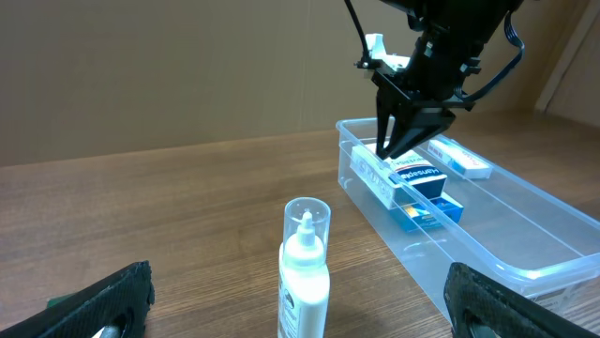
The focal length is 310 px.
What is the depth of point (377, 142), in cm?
36.1
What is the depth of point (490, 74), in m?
0.779
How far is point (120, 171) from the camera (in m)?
0.499
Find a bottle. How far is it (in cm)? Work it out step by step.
Location: (303, 249)
Edge pixels: (279, 267), (326, 268)
Apparent size = sqrt((326 - 279)**2 + (268 - 267)**2) = 47 px
Physical size ~ 3.0 cm
Distance from the camera = focal length * physical size / apparent size = 310 * 3.0 / 47 = 19.8 cm
